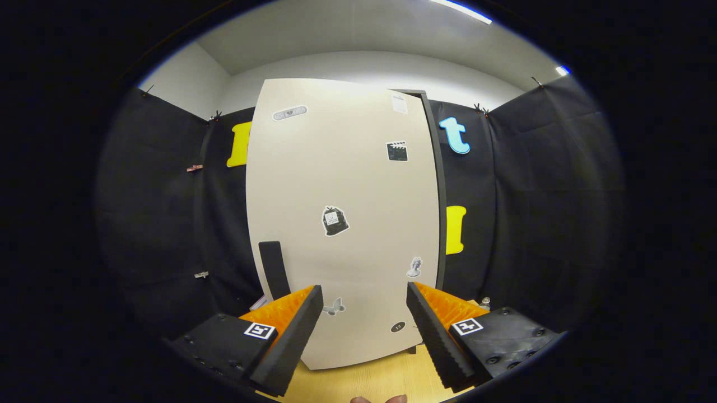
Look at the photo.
Range to the square black-and-white fiducial marker seen at (260, 331)?
1) 2.5 inches
2) 1.7 inches
=> 1) 2.5 inches
How far is the surface at (450, 256) from me, looking through this camera?
1) 42.9 inches
2) 15.6 inches
3) 21.9 inches
4) 30.6 inches
=> 1) 42.9 inches
For this image, determine the depth of the surface at (452, 86).
1) 40.8 inches
2) 19.3 inches
3) 182.7 inches
4) 86.3 inches
=> 1) 40.8 inches
Camera distance of the surface at (487, 239)?
1) 25.6 inches
2) 15.2 inches
3) 43.1 inches
4) 9.1 inches
=> 3) 43.1 inches
